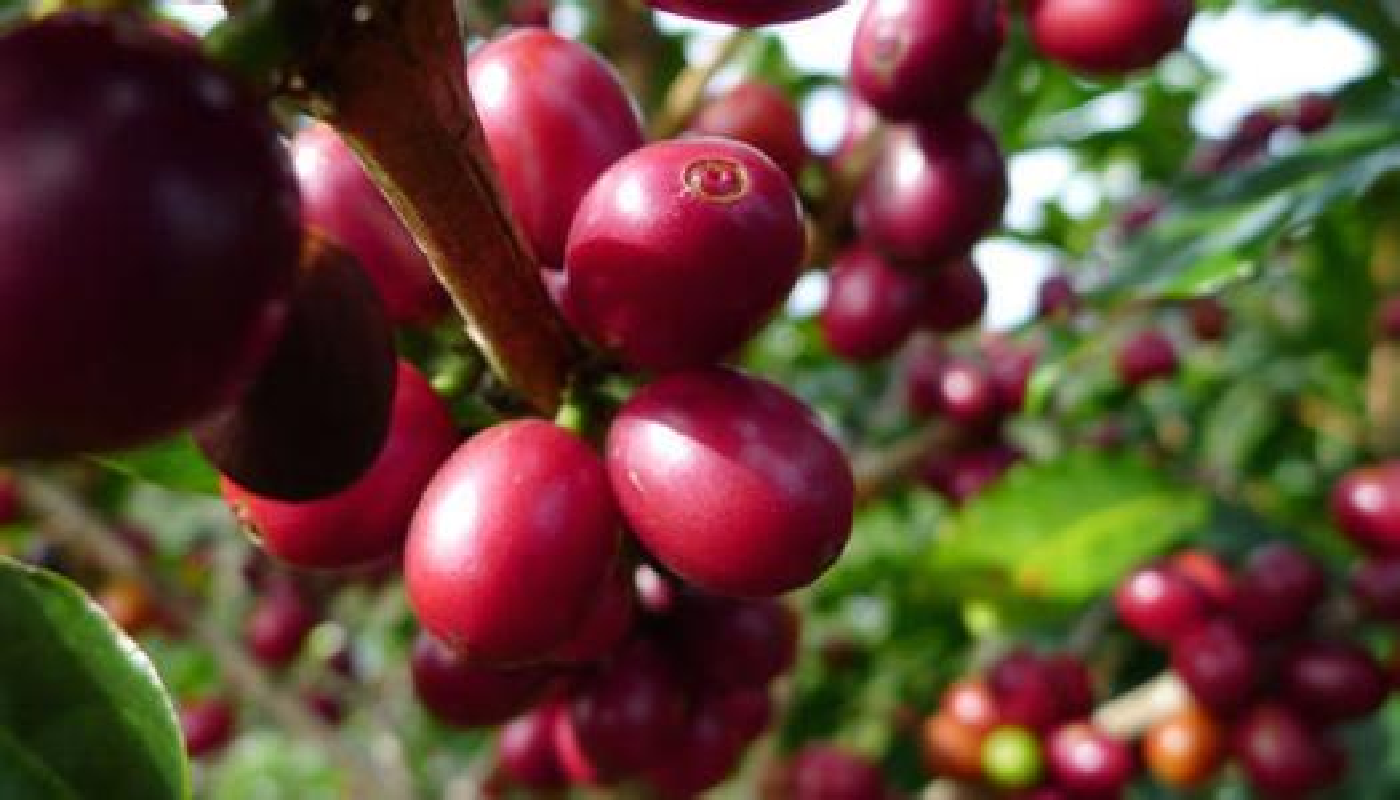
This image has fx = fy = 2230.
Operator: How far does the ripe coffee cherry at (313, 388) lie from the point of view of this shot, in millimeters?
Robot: approximately 119 mm
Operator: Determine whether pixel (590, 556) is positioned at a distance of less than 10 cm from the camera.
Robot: no
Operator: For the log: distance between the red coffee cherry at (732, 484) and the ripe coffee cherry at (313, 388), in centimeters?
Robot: approximately 3.0 cm
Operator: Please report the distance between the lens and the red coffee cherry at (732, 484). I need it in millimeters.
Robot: approximately 137 mm
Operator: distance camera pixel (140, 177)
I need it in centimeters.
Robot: approximately 9.7 cm
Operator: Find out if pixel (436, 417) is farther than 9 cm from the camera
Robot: yes
